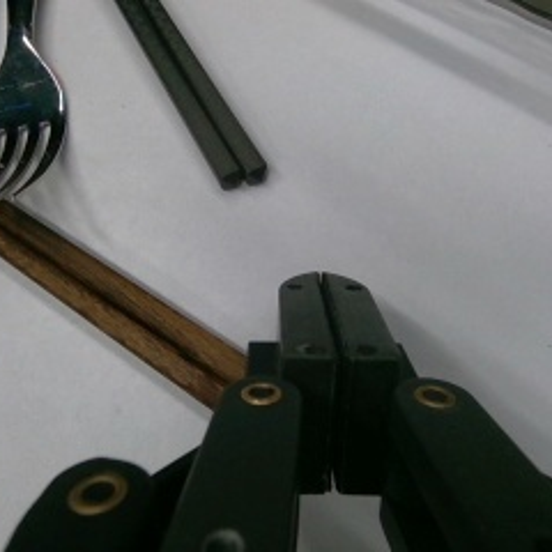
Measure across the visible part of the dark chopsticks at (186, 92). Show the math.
Actual span ≈ 1.2 cm
Opposite edges: (172, 101), (210, 79)
Span in the image = sqrt((210 - 172)^2 + (101 - 79)^2) = 44 px
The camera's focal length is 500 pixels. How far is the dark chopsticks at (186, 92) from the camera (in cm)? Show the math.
Distance = focal length * actual span / span in the image = 500 * 1.2 / 44 = 13.6 cm
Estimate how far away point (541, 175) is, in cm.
12.2
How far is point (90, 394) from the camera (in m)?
0.111
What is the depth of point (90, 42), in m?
0.154
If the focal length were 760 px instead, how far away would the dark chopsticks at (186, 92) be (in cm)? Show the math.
Distance = focal length * actual span / span in the image = 760 * 1.2 / 44 = 20.7 cm
